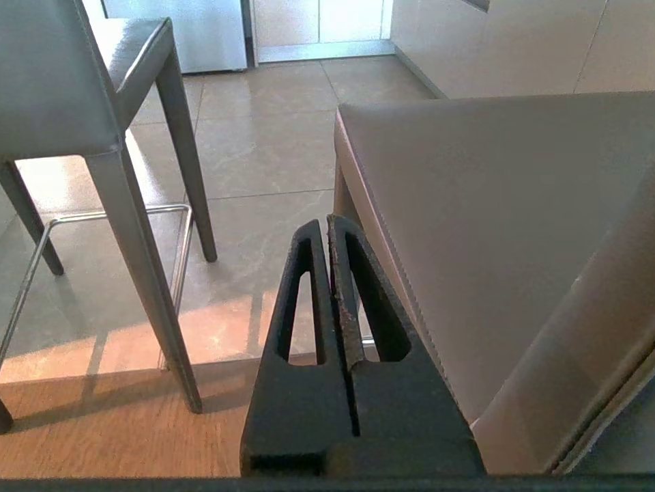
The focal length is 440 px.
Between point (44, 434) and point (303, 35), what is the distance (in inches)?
80.60

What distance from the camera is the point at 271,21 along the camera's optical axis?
2.12 meters

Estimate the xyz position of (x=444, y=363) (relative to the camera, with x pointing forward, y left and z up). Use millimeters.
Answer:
(233, -62, -61)

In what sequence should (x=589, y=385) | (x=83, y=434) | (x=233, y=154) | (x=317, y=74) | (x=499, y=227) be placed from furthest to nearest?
(x=317, y=74) → (x=233, y=154) → (x=83, y=434) → (x=499, y=227) → (x=589, y=385)

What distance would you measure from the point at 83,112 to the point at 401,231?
342mm

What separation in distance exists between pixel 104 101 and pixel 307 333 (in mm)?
650

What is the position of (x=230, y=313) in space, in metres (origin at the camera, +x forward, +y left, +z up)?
(0.994, 0.221, -0.155)

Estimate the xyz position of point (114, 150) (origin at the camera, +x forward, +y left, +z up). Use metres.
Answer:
(0.465, 0.235, 0.105)

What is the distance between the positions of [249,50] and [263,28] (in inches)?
5.00

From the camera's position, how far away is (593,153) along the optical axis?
0.38m

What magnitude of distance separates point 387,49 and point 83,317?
2.02 m

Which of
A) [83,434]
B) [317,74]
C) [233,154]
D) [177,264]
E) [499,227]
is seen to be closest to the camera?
[499,227]

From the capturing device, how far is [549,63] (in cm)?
108.6

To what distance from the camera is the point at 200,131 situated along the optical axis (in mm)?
1697

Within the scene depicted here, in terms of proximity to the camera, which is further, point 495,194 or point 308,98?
point 308,98

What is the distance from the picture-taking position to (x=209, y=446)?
76.1 centimetres

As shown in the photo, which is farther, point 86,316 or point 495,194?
point 86,316

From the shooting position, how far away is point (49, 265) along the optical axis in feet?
3.44

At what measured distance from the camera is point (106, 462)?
72.9 centimetres

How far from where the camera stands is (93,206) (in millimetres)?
1310

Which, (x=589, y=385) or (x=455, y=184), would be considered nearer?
(x=589, y=385)

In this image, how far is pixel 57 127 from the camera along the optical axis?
429 mm

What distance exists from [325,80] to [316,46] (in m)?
0.29
